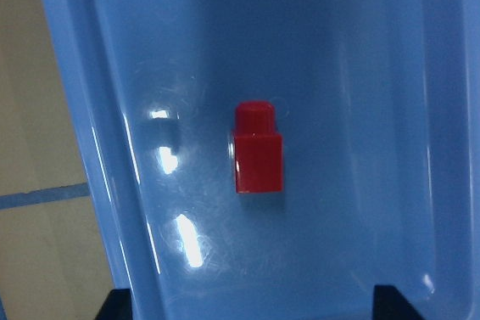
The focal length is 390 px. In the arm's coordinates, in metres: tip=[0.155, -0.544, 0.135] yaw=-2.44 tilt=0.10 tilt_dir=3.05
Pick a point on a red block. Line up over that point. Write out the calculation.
Red block: at (257, 140)
Going straight down, the gripper lands at: (225, 201)
Error right in the image ~ 0.019 m
Error up in the image ~ 0.050 m
Image right, in the arm's axes = (cos(yaw), sin(yaw)) = (cos(-2.44), sin(-2.44)) = (-0.764, -0.645)
Image up, in the arm's axes = (-sin(yaw), cos(yaw)) = (0.645, -0.764)
Move = error right * image right + error up * image up = 0.019 * (-0.764, -0.645) + 0.050 * (0.645, -0.764) = (0.018, -0.050) m
Target = tip + move = (0.155, -0.544) + (0.018, -0.050) = (0.173, -0.594) m
Distance to move = sqrt(0.018**2 + (-0.050)**2) = 0.053 m
Already lined up (within 0.02 m)? 0.053 >= 0.02, so no
